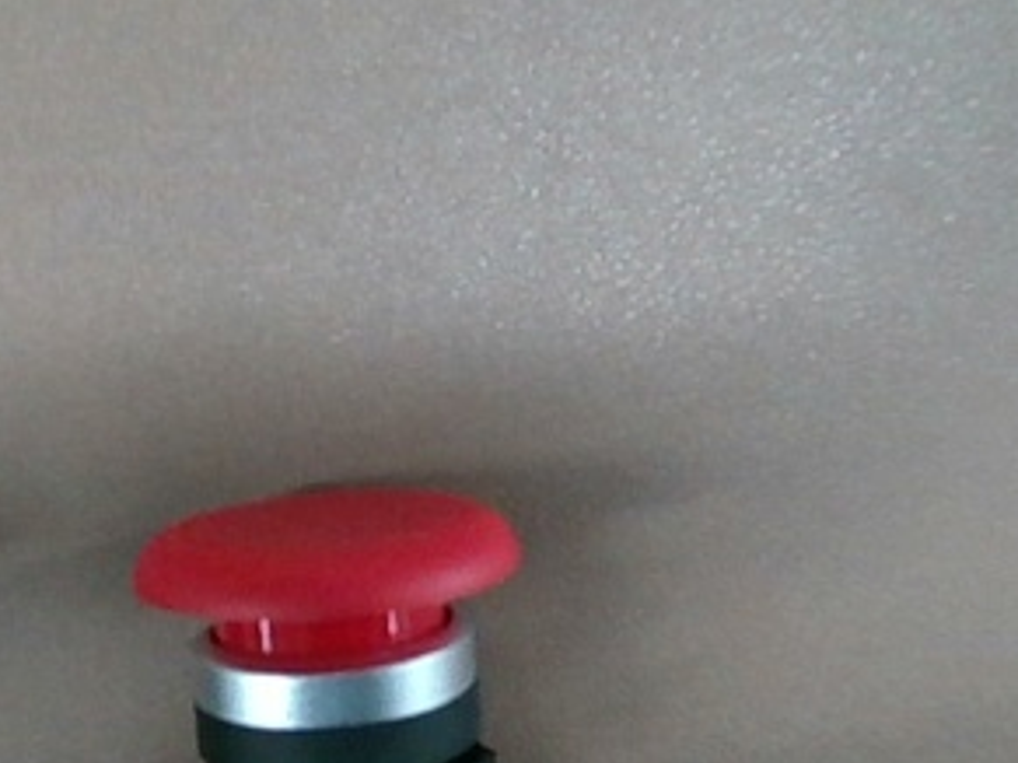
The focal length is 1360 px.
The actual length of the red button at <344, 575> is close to 38 mm.
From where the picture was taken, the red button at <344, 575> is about 134 mm away.
